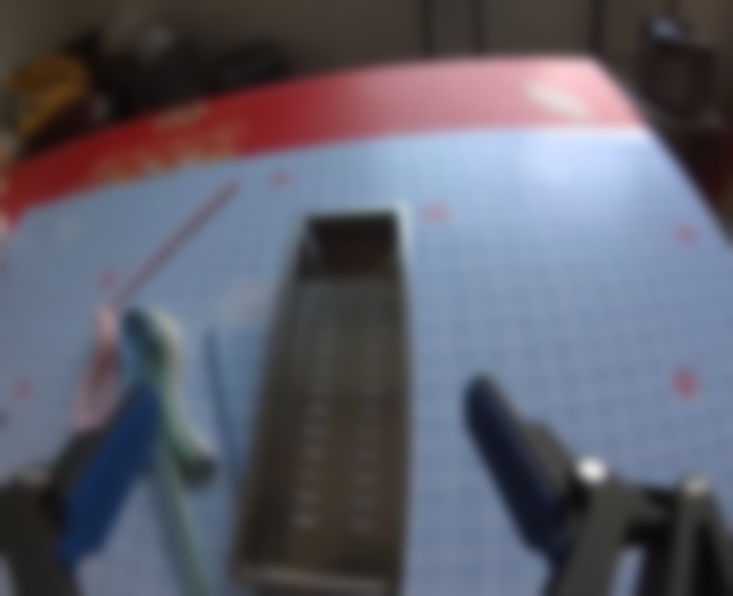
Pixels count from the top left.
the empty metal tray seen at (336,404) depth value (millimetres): 288
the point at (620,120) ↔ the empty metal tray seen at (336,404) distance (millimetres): 487
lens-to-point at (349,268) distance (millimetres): 356
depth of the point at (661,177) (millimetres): 369
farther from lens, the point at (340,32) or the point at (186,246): point at (340,32)
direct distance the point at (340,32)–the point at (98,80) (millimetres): 753
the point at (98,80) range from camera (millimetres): 882
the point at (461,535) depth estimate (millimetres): 224
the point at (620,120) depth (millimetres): 434
